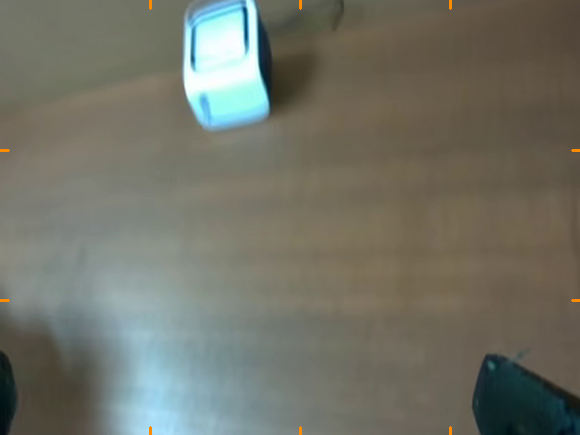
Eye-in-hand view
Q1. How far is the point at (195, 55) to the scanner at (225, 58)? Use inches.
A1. About 1.6 inches.

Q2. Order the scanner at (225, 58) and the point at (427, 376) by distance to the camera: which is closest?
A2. The point at (427, 376).

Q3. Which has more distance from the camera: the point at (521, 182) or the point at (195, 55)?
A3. The point at (195, 55).

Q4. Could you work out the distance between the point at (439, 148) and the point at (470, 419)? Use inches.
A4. About 8.8 inches.

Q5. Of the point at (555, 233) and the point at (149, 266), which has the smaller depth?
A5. The point at (555, 233).

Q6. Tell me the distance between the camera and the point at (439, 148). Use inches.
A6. About 16.8 inches.

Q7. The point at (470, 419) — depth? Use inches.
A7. About 11.6 inches.

